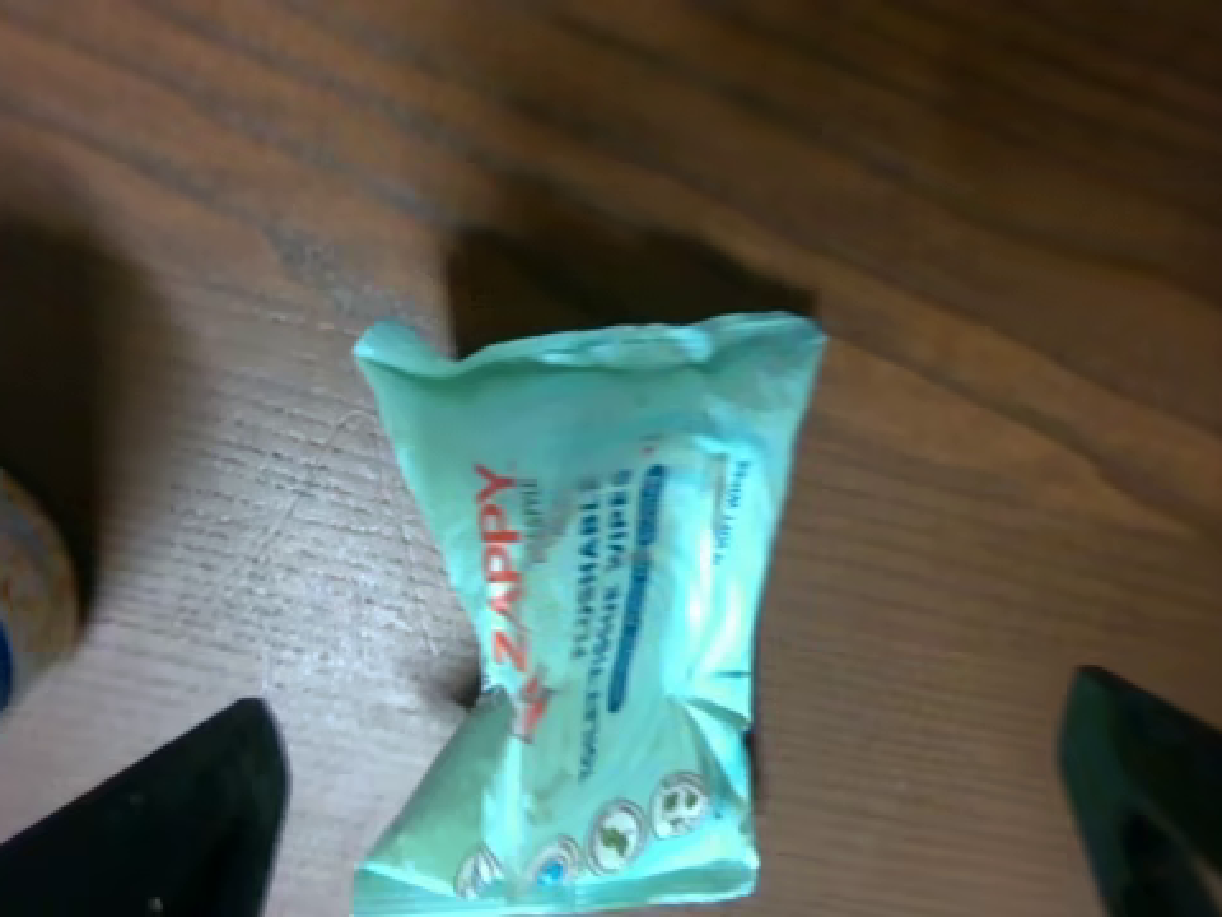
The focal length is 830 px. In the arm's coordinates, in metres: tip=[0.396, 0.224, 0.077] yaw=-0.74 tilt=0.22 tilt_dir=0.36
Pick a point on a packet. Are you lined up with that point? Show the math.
Packet: at (594, 444)
Going straight down, the gripper lands at: (622, 584)
Gap right in the image ~ -0.004 m
Gap up in the image ~ 0.025 m
Image right, in the arm's axes = (cos(yaw), sin(yaw)) = (cos(-0.74), sin(-0.74)) = (0.738, -0.674)
Image up, in the arm's axes = (-sin(yaw), cos(yaw)) = (0.674, 0.738)
Move = gap right * image right + gap up * image up = -0.004 * (0.738, -0.674) + 0.025 * (0.674, 0.738) = (0.014, 0.021) m
Target = tip + move = (0.396, 0.224) + (0.014, 0.021) = (0.410, 0.245) m
Distance to move = sqrt(0.014**2 + 0.021**2) = 0.025 m
Lined up (within 0.02 m)? 0.025 >= 0.02, so no
